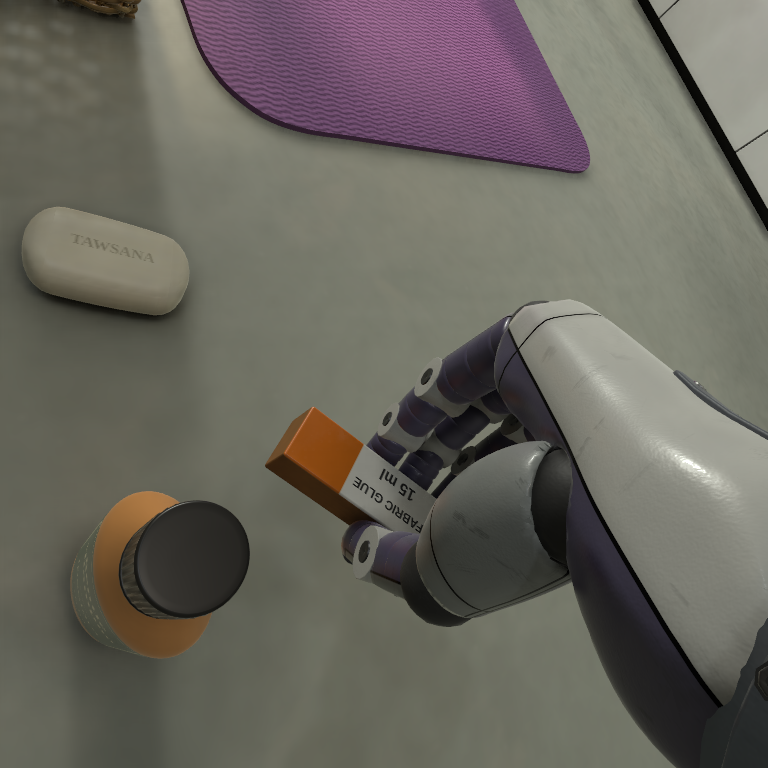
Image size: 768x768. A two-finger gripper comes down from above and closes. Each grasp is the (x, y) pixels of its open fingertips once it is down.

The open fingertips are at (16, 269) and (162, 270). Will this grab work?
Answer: No

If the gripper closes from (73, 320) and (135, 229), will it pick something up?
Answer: Yes

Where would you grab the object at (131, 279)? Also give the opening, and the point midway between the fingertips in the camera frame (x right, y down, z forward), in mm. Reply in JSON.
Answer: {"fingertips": [[100, 331], [118, 219]], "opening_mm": 81, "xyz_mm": [-167, -68, 313]}

